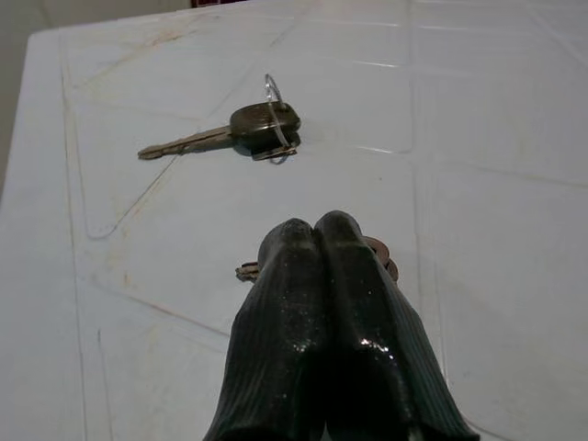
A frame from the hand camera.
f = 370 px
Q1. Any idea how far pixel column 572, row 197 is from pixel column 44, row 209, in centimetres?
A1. 20.9 centimeters

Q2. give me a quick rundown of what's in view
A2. Two dark, shiny gripper fingers come up from the bottom of the frame over a scuffed white surface with brownish stains and grooves. A key with a dark head and a metal ring lies flat beyond them. Another small metal item, probably a key, is mostly hidden behind the fingertips.

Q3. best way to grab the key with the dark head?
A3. Close the fingers across the sides of its thick dark head, since the blade is thin and lies close to the surface.

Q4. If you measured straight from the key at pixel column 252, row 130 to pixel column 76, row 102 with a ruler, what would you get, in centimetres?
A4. 12.8 centimeters

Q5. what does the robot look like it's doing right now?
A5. It seems to be reaching down to pick up a small metal item from the white surface.

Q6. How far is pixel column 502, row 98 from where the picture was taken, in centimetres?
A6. 19.8 centimeters

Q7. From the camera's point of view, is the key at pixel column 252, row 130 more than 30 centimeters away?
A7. No

